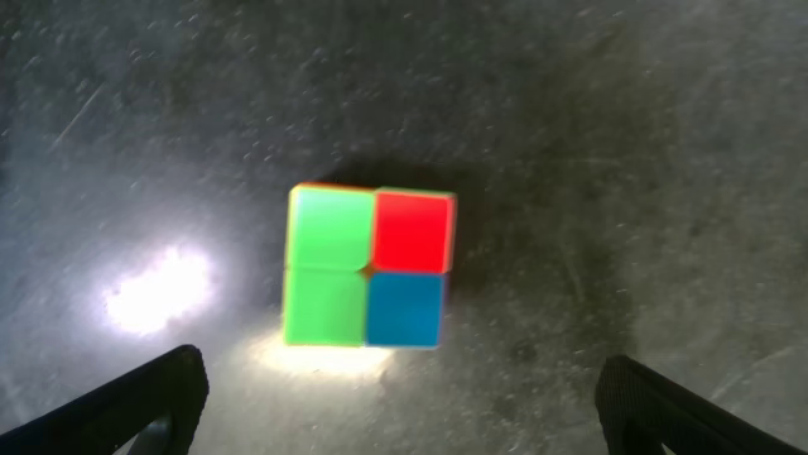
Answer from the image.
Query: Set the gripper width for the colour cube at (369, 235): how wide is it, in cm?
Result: 5.1
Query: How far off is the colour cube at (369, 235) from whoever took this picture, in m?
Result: 0.128
